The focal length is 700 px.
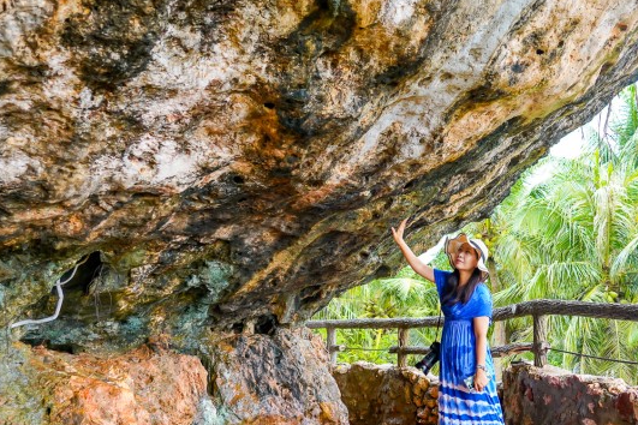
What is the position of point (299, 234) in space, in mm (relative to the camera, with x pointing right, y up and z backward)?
(-111, -139, -4354)

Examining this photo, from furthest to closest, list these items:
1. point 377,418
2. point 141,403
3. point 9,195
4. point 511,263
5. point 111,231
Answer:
point 511,263
point 377,418
point 141,403
point 111,231
point 9,195

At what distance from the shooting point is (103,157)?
2.99m

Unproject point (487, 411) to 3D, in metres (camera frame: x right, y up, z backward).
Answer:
(1.16, -1.37, -4.67)

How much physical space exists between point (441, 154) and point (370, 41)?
1.16 m

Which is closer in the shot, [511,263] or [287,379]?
[287,379]

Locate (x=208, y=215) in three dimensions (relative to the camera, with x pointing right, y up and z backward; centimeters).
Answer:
(-58, -2, -383)

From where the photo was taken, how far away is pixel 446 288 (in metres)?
4.80

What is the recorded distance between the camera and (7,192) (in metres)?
2.91

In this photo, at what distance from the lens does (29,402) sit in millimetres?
3586

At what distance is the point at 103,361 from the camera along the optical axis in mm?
4341

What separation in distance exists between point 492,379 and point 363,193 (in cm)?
172

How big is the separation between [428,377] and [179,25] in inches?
223

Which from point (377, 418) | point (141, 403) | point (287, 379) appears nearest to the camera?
point (141, 403)

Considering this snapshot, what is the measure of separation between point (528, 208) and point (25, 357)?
1629 cm

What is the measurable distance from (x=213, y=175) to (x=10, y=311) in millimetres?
1296

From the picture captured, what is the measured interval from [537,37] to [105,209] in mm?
2194

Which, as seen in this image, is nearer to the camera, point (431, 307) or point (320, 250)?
point (320, 250)

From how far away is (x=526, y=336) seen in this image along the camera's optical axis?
60.0 feet

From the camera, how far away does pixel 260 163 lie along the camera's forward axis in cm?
346

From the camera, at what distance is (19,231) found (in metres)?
3.22

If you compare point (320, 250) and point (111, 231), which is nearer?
point (111, 231)

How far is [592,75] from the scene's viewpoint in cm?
386
